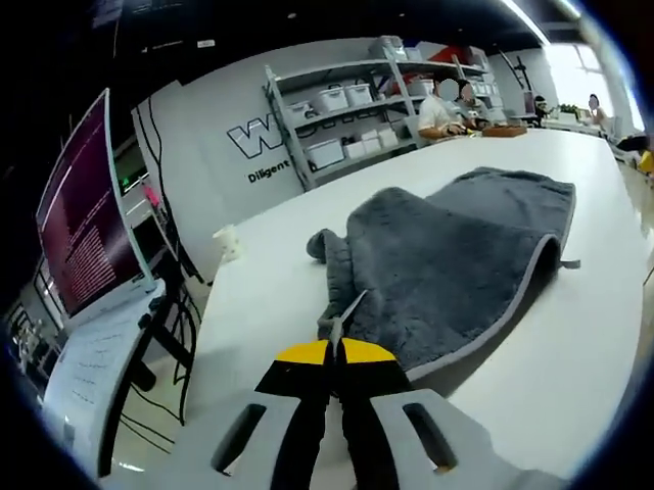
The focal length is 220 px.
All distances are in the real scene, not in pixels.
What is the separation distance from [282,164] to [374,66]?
5.913ft

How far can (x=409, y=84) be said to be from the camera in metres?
2.624

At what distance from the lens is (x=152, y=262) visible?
1.611 m

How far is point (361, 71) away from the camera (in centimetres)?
217.7

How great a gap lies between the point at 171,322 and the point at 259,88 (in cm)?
295.0

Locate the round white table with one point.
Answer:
(571, 357)

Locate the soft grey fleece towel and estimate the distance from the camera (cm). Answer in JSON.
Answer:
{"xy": [449, 260], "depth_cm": 23.1}

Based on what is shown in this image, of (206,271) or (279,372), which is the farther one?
(206,271)

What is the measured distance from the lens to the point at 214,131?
2.053m

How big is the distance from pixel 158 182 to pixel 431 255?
273.8 cm

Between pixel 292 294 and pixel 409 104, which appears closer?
pixel 292 294

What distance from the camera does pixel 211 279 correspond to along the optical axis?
244.4cm

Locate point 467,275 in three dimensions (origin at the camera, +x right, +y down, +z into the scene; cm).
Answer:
(15.2, 3.4, 20.6)

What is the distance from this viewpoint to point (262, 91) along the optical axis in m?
2.114

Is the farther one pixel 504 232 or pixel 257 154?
pixel 257 154

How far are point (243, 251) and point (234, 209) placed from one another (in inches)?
82.81

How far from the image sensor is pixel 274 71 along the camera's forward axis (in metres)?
2.069

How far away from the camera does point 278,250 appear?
1.637ft

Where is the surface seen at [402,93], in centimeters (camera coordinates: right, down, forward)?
(86.5, -185.5, 206.8)
